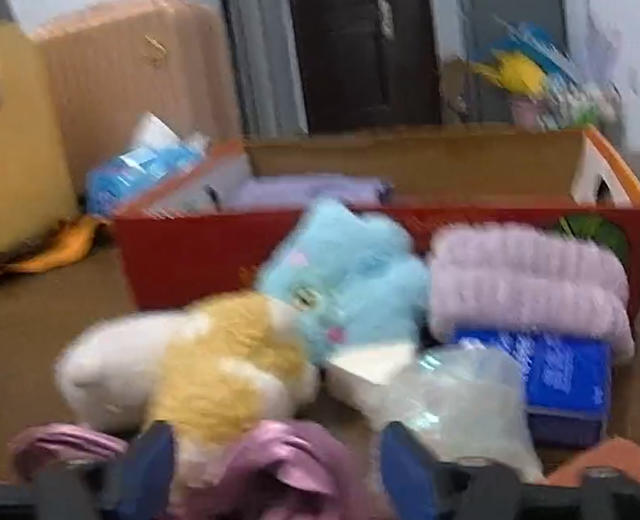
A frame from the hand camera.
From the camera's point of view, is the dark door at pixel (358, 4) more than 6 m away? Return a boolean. false
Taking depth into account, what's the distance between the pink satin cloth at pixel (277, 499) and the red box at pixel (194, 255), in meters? 0.224
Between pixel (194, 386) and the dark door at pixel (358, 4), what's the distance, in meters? 4.704
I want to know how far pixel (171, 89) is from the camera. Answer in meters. 0.645
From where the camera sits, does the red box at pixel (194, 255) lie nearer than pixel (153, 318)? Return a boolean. false
